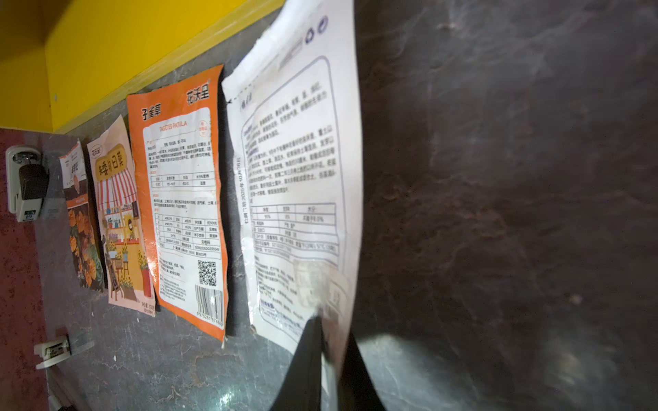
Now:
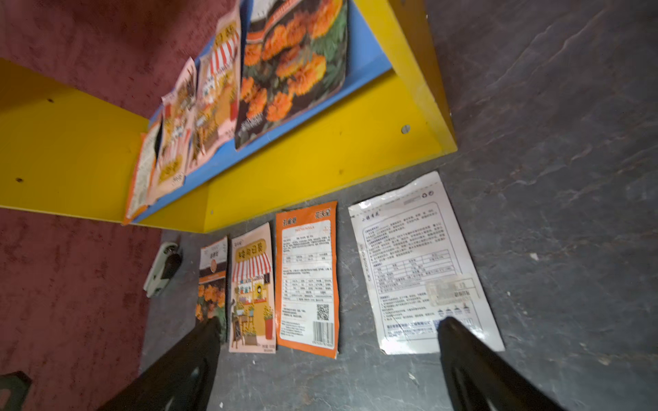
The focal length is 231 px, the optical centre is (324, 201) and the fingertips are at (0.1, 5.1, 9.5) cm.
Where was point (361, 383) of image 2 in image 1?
[262, 383]
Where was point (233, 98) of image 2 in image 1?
out of view
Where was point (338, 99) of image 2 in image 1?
out of view
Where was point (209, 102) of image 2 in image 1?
out of view
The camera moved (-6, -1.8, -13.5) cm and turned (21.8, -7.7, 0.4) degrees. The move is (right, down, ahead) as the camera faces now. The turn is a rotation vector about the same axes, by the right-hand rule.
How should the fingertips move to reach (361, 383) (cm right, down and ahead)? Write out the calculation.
Same point in image 1: (262, 383)
Lens distortion: small
Without the rotation = (262, 383) rotated by (-21.8, 7.7, -0.4) degrees = (272, 588)
Parallax in y = 588 - 383 = 205 px
Pixels from centre = 588 - 201 = 387 px
Depth = (focal length * move down - pixels from centre * move ahead) / parallax = (231 * (-1.8) - 387 * (-13.5)) / 205 = (-415.8 - (-5224.5)) / 205 = 4808.7 / 205 = 23.5 cm
Right of the camera ≈ 3.8 cm
Down from the camera ≈ 17.4 cm
Offset = (right, down, depth) - fingertips = (3.8, 17.4, 23.5) - (0.1, 5.1, 9.5) = (3.7, 12.3, 14.0) cm
Between the fingers? no
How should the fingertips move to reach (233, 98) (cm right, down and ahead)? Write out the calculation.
Same point in image 1: out of view, so can't triangulate
Depth by eye ≈ 22.6 cm
Right of the camera ≈ -8.9 cm
Down from the camera ≈ -9.4 cm
Offset = (right, down, depth) - fingertips = (-8.9, -9.4, 22.6) - (0.1, 5.1, 9.5) = (-9.0, -14.5, 13.1) cm
Between the fingers? no
